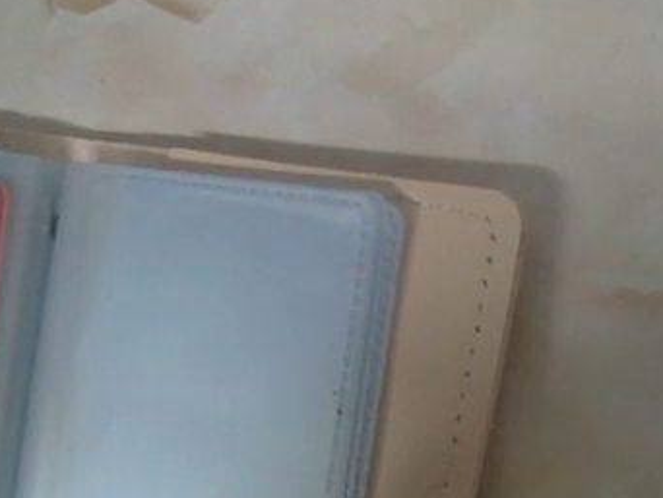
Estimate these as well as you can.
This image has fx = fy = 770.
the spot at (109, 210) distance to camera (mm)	122
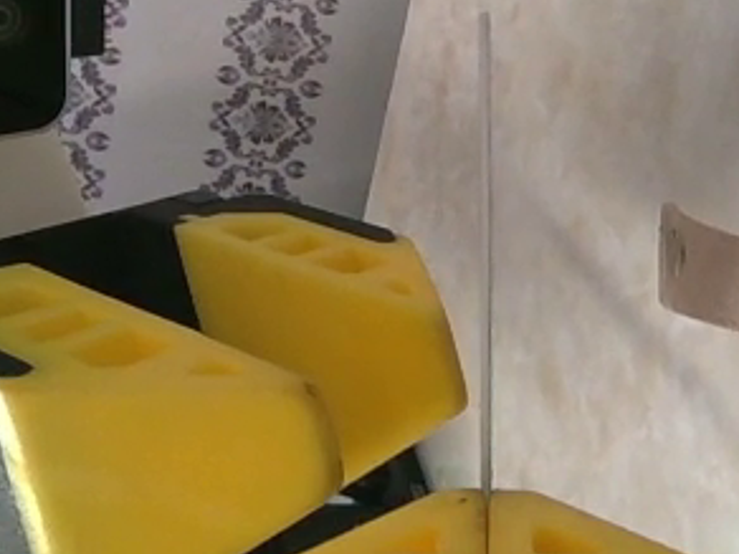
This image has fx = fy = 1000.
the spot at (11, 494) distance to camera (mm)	126
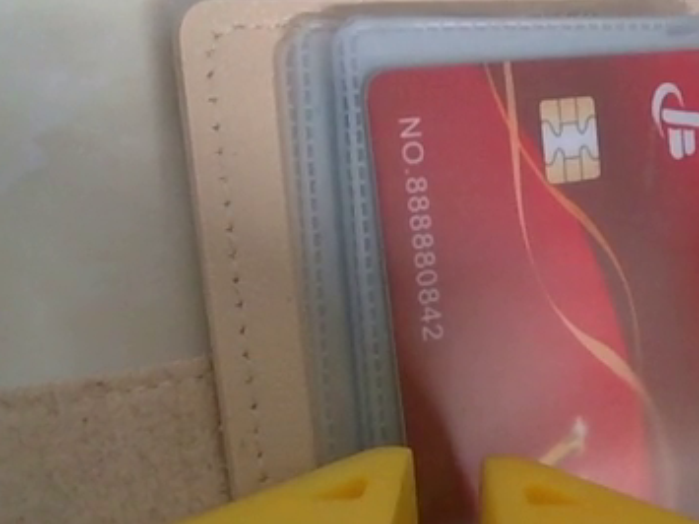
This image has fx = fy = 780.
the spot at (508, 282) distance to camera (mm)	96
